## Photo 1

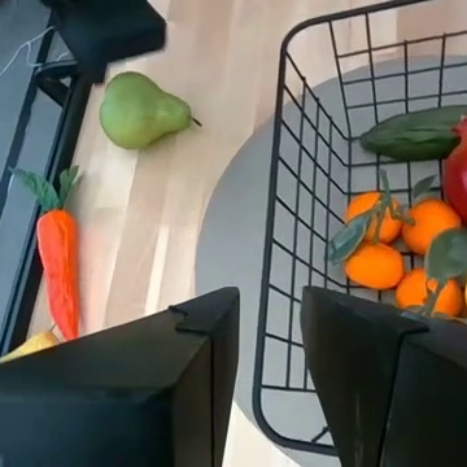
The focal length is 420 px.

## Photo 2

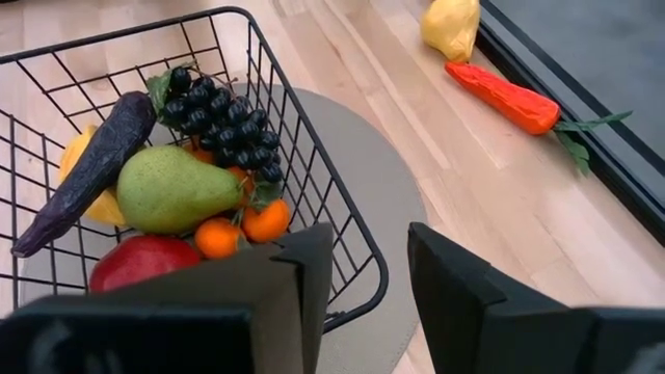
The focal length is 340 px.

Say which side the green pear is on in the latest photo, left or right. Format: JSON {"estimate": "left"}
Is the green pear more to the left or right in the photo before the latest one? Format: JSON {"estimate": "left"}
